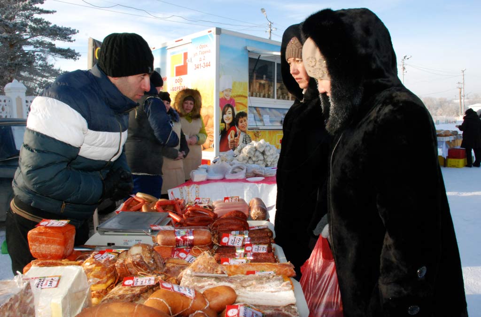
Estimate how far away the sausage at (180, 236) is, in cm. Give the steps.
Opposite edges: (155, 238), (211, 237)
Actual size ≈ 32.7 cm
Size in pixels = √((211 - 155)² + (238 - 237)²) = 56 px
Focal length ≈ 330 px
Distance = focal length × actual size / size in pixels = 330 × 32.7 / 56 = 192.7 cm
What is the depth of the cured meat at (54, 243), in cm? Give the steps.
Opposite edges: (27, 239), (74, 239)
Actual size ≈ 23.1 cm
Size in pixels = 74 - 27 = 47 px
Distance = focal length × actual size / size in pixels = 330 × 23.1 / 47 = 162.2 cm
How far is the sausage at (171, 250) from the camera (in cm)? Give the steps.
Opposite edges: (154, 249), (209, 250)
Actual size ≈ 30.8 cm
Size in pixels = √((209 - 154)² + (250 - 249)²) = 55 px
Distance = focal length × actual size / size in pixels = 330 × 30.8 / 55 = 184.8 cm
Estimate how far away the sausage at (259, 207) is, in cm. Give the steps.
Opposite edges: (258, 197), (258, 220)
Actual size ≈ 18.3 cm
Size in pixels = 220 - 197 = 23 px
Distance = focal length × actual size / size in pixels = 330 × 18.3 / 23 = 262.6 cm
